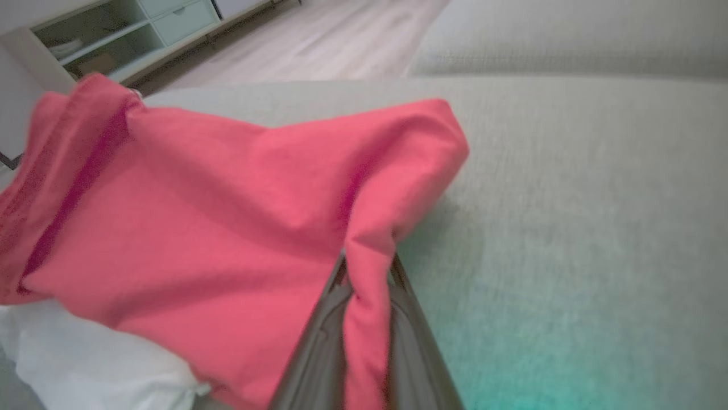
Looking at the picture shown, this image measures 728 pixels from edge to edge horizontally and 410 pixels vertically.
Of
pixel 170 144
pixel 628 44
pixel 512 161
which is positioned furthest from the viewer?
pixel 628 44

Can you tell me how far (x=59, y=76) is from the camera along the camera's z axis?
124.1cm

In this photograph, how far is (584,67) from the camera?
0.31 m

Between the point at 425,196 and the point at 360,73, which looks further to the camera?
the point at 360,73

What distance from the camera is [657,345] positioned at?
82mm

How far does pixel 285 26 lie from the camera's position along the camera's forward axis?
2.07m

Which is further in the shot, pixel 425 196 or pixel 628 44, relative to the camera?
pixel 628 44

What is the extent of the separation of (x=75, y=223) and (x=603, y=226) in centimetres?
23.1

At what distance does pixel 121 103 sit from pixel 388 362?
0.16 metres

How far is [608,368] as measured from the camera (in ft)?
0.27

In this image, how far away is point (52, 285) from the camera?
4.59 inches

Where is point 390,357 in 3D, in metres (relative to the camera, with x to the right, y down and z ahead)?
(0.006, 0.029, 0.063)

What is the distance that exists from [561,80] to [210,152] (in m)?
0.25

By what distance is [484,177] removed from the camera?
0.14 metres

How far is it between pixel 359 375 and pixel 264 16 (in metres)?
3.26

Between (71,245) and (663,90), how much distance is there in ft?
1.18

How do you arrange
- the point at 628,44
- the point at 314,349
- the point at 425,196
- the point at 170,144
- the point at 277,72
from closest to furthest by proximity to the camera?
the point at 314,349
the point at 425,196
the point at 170,144
the point at 628,44
the point at 277,72

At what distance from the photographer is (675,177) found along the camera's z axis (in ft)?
0.40

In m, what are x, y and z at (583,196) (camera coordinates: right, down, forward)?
(0.098, -0.014, 0.123)

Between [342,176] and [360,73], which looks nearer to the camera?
[342,176]

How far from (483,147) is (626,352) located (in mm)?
115

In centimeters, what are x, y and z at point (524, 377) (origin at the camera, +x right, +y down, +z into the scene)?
(4.9, 4.6, 8.4)

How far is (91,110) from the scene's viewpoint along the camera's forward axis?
12.2cm
